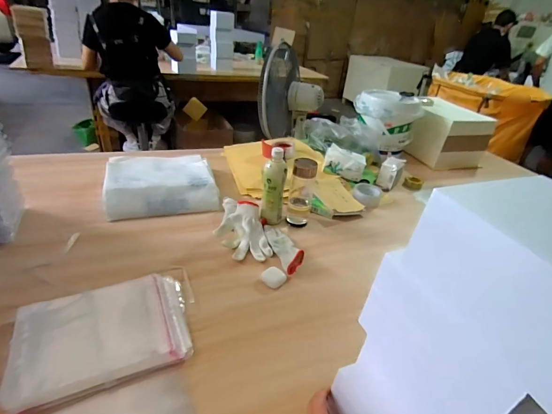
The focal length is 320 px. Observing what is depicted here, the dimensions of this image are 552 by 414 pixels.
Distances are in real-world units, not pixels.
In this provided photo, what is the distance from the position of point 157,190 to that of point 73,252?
0.246m

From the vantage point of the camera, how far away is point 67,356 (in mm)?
493

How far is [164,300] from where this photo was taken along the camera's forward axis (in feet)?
2.054

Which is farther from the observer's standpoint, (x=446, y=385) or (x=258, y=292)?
(x=258, y=292)

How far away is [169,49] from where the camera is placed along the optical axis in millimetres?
1987

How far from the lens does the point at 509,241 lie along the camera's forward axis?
0.229 m

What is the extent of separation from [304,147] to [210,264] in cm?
70.1

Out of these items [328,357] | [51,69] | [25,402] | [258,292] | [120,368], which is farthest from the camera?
[51,69]

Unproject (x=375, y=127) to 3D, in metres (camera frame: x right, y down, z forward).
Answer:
(0.410, -0.325, 1.333)

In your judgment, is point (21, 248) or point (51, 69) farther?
point (51, 69)

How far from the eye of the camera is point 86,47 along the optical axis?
186.0cm

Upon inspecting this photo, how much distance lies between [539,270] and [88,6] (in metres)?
2.934

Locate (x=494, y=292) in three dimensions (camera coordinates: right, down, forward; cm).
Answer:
(16.2, 6.4, 24.0)

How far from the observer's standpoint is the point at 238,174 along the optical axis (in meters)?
1.144

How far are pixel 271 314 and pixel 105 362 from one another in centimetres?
30.1

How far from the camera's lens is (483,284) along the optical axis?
0.814 feet

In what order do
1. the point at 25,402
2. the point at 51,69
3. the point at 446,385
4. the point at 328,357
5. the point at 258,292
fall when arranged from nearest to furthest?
the point at 446,385, the point at 25,402, the point at 328,357, the point at 258,292, the point at 51,69

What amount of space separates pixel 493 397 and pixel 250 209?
0.690m

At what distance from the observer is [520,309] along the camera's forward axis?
22.4 centimetres

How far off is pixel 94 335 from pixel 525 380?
56.7 cm

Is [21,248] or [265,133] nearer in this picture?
[21,248]

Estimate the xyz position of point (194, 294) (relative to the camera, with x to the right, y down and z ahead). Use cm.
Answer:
(-16.6, 17.8, 66.0)

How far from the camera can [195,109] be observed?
106.30 inches
